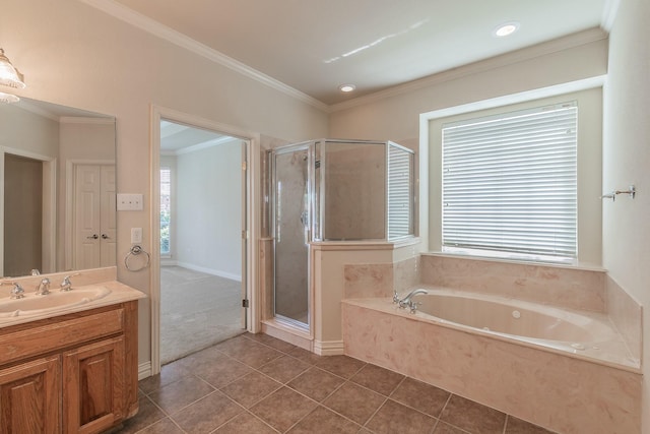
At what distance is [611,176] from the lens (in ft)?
6.62

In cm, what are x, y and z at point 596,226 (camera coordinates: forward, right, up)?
(237, 230, -8)

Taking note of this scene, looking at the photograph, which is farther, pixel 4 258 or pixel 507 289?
pixel 507 289

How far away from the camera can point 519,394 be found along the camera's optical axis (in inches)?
66.9

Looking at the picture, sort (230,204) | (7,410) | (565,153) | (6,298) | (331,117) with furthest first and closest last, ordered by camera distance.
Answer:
(230,204) → (331,117) → (565,153) → (6,298) → (7,410)

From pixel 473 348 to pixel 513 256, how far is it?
1294 mm

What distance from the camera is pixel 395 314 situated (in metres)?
2.17

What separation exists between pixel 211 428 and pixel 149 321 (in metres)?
0.94

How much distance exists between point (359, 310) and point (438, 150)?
77.8 inches

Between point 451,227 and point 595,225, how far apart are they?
115 cm

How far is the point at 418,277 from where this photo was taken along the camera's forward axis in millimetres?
3072

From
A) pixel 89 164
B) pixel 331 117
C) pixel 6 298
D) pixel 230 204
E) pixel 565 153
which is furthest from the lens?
pixel 230 204

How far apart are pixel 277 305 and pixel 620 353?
254 centimetres

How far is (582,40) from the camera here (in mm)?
2184

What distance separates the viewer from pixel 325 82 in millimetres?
3016

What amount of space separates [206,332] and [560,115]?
394 cm

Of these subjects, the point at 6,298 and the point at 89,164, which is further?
the point at 89,164

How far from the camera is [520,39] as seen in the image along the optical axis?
2.24 metres

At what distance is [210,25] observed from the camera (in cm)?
210

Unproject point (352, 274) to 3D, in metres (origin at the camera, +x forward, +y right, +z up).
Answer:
(2.51, 0.25, -0.52)

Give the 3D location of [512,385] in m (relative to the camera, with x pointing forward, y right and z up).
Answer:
(1.72, 1.15, -1.04)

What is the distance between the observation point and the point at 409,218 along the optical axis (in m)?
3.03

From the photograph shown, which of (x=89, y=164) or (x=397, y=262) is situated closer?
(x=89, y=164)
